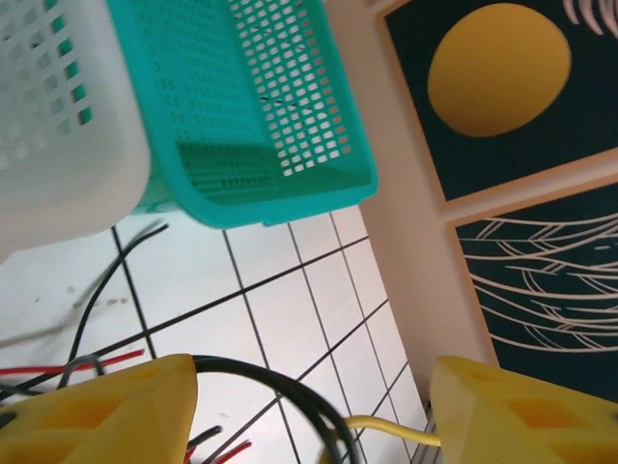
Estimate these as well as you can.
1. Which way should the wrist camera pan, right or left, to bring the white basket near x=73, y=169 to the middle of the image?
Left
2. Say the white basket near x=73, y=169 is blown leftward. Does it drift toward the edge or the middle of the image?
The edge
